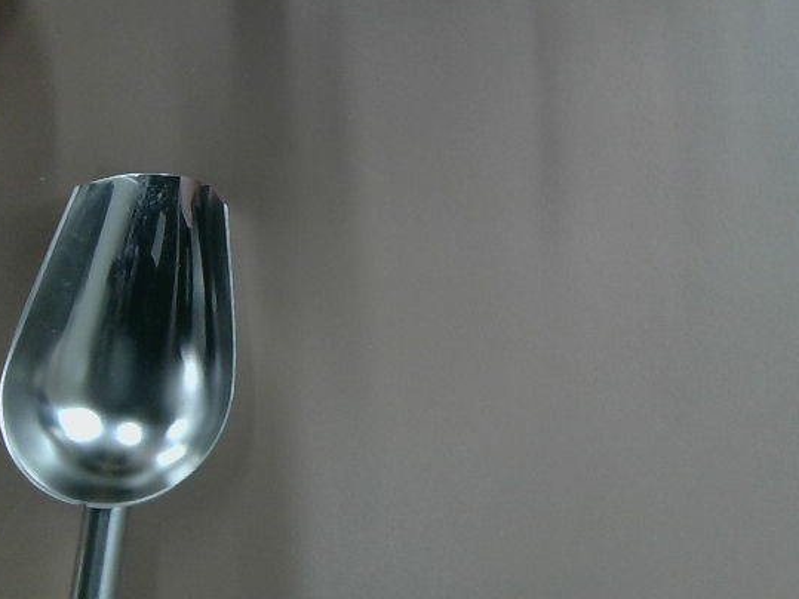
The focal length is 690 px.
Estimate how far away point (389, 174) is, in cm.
33.8
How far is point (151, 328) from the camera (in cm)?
29.7
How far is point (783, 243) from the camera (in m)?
0.349
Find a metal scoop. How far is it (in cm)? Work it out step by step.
Position in the image: (116, 384)
Endpoints: (13, 343), (224, 422)
Span in the image = √((224 − 13)² + (422 − 343)²) = 225 px
Physical span ≈ 9.5 cm
Depth = focal length × physical span / span in the image = 690 × 9.5 / 225 = 29.1 cm
